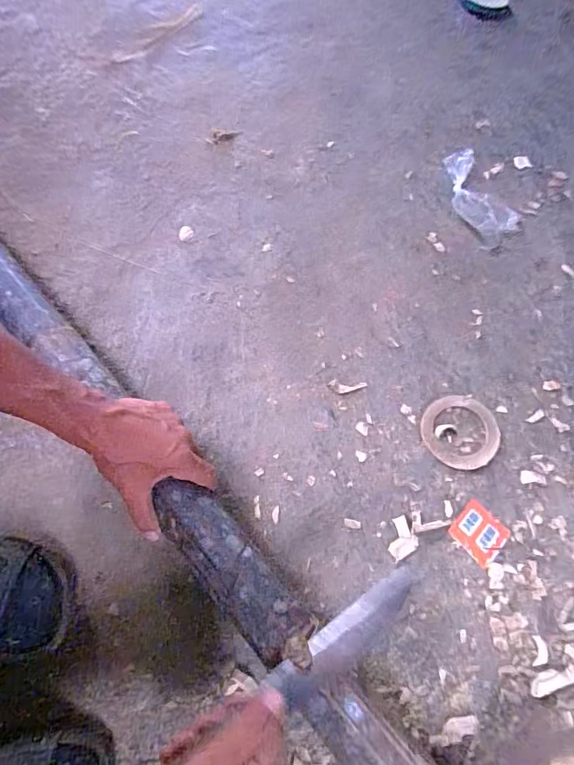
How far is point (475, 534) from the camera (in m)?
0.521
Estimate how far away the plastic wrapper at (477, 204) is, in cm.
68.7
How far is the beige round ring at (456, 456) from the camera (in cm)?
56.4
